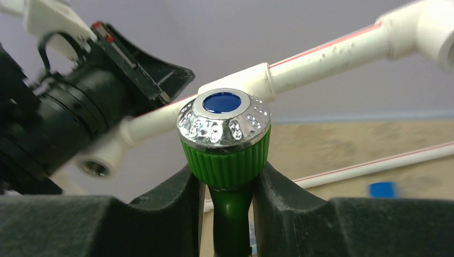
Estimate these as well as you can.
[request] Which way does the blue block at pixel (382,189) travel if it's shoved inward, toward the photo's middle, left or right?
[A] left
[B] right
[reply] A
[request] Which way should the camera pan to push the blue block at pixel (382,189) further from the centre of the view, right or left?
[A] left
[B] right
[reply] A
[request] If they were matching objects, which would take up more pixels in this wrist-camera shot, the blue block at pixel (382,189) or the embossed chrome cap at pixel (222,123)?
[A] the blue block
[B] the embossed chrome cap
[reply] B
